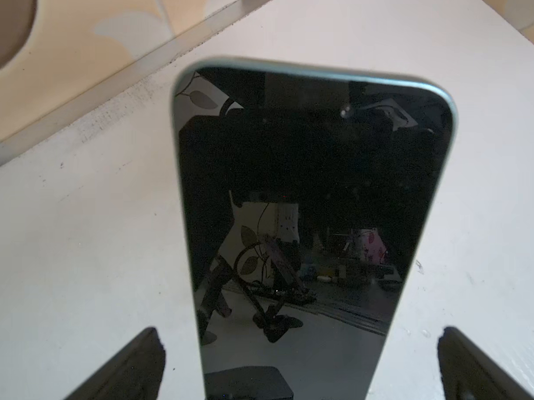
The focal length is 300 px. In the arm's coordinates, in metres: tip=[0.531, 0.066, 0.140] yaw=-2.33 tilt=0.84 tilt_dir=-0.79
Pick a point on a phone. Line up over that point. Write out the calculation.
Phone: pixel (314, 239)
Going straight down, the gripper lands at: (297, 336)
Offset right in the image: about 0.004 m
Offset up in the image: about 0.027 m
Image right, in the arm's axes = (cos(yaw), sin(yaw)) = (cos(-2.33), sin(-2.33)) = (-0.688, -0.725)
Image up, in the arm's axes = (-sin(yaw), cos(yaw)) = (0.725, -0.688)
Move = offset right * image right + offset up * image up = 0.004 * (-0.688, -0.725) + 0.027 * (0.725, -0.688) = (0.017, -0.021) m
Goal = tip + move = (0.531, 0.066) + (0.017, -0.021) = (0.548, 0.045) m
Distance to move = sqrt(0.017^2 + (-0.021)^2) = 0.027 m
Lined up before moving (within 0.02 m)? 0.027 >= 0.02, so no
